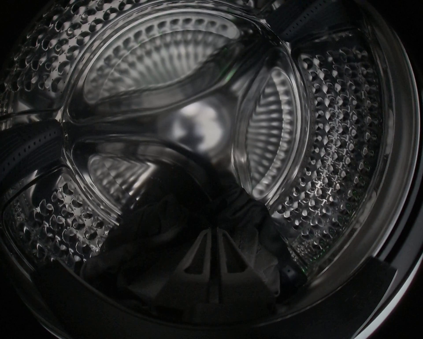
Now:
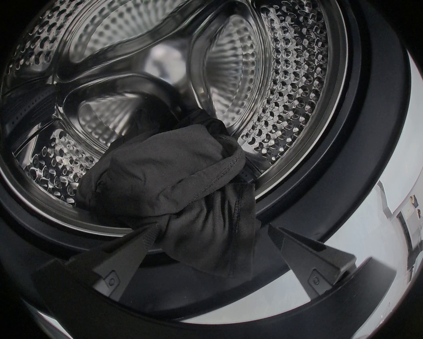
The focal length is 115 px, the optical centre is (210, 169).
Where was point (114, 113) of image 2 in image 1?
[132, 178]
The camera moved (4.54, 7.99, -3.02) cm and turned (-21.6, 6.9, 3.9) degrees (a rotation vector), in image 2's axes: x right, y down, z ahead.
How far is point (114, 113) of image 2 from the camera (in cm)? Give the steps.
Same point in image 1: (132, 178)
Lens distortion: too large to triangulate
Depth by eye ≈ 17.9 cm
